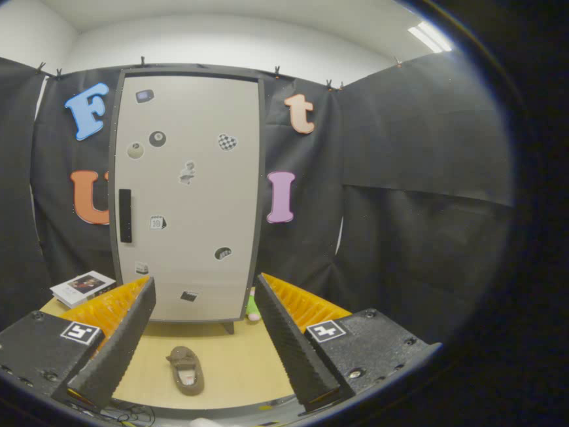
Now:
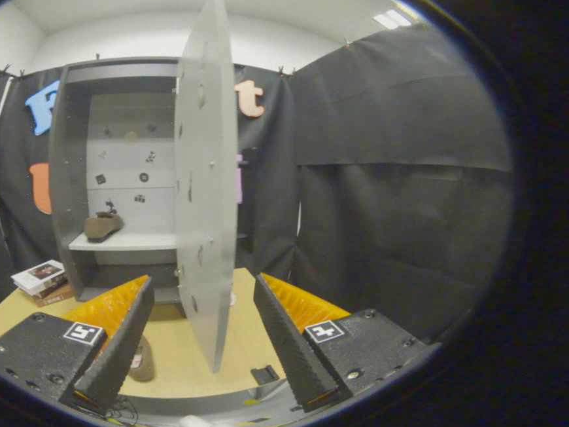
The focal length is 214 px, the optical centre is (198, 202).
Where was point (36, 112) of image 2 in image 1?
[78, 115]
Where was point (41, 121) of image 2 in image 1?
[83, 125]
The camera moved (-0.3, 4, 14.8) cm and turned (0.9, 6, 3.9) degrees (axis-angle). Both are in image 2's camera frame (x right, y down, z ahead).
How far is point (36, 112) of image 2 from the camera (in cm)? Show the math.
Same point in image 1: (78, 115)
Lens distortion: too large to triangulate
Estimated depth ≈ 71.2 cm
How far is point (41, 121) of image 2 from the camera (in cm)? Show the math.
Same point in image 1: (83, 125)
Lens distortion: too large to triangulate
Estimated depth ≈ 72.5 cm
